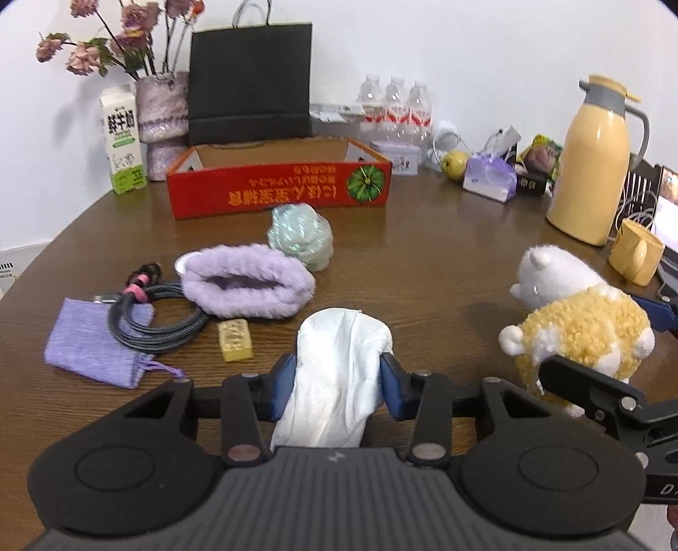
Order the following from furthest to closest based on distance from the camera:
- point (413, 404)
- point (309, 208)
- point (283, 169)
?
1. point (283, 169)
2. point (309, 208)
3. point (413, 404)

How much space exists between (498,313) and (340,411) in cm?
21.7

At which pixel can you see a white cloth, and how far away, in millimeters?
[339, 373], 138 millimeters

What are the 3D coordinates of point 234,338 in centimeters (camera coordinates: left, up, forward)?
(7.5, -4.0, 21.9)

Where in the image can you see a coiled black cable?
(157, 315)

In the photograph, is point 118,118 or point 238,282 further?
point 118,118

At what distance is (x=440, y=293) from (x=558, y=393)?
7.54 inches

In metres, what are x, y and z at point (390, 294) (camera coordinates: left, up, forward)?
(-0.050, -0.011, 0.295)

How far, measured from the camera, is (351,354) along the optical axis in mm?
146

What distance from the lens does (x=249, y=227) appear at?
0.401 meters

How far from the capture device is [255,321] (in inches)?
9.85

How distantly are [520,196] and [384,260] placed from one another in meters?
0.508

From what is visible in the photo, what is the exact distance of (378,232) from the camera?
1.338 feet

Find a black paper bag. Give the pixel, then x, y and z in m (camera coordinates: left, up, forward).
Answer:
[249,76], at (0.178, 0.419, 0.524)

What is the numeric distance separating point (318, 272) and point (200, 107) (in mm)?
493

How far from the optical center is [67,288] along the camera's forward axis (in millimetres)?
271

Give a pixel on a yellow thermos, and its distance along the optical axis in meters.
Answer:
(593, 161), 0.381 meters

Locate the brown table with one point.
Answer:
(423, 262)

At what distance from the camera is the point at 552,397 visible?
0.393 feet

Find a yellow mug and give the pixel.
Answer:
(635, 252)

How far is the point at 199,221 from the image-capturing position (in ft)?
1.362

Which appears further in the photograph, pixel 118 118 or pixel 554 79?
pixel 554 79

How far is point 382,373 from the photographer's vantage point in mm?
132
